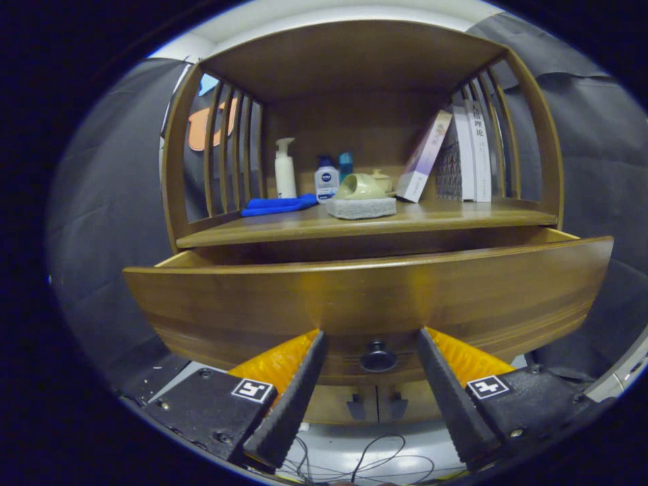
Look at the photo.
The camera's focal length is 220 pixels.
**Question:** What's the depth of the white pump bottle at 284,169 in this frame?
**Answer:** 19.4 inches

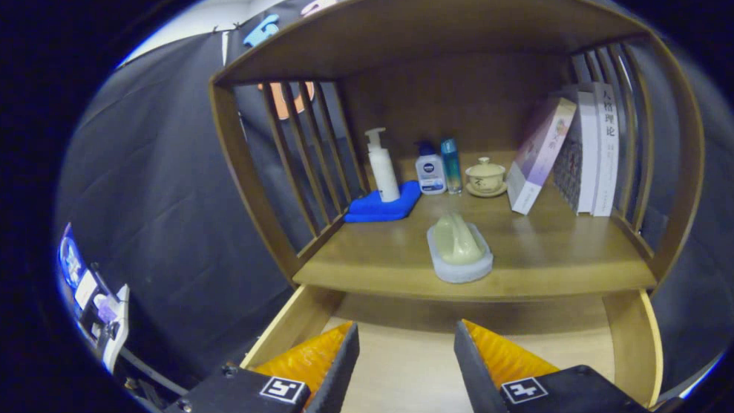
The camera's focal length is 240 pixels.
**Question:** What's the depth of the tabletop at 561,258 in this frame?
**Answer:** 8.6 inches

